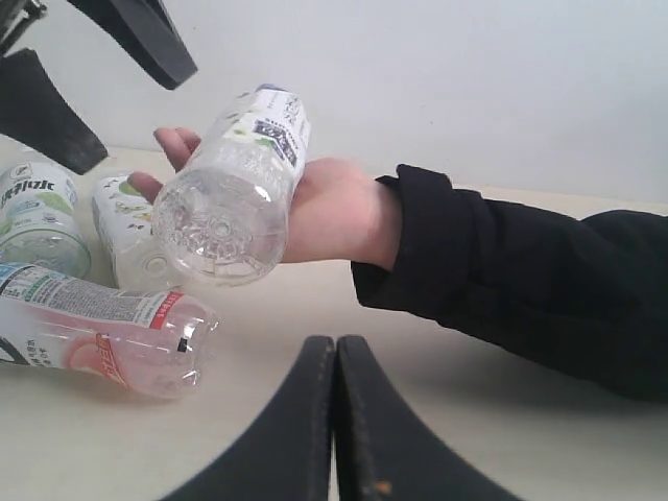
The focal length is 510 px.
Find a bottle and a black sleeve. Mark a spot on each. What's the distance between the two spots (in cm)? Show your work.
Bottle: at (138, 339), depth ≈ 28.8 cm
Black sleeve: at (567, 292), depth ≈ 28.7 cm
Difference in the image plane ≈ 24.0 cm
Depth difference = 28.8 − 28.7 = 0.1 cm
Total distance = √(difference in the image plane² + depth difference²) = √(24.0² + 0.1²) = 24.0 cm
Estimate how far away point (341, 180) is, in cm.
27.3
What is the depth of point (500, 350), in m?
0.400
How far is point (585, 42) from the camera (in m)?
0.551
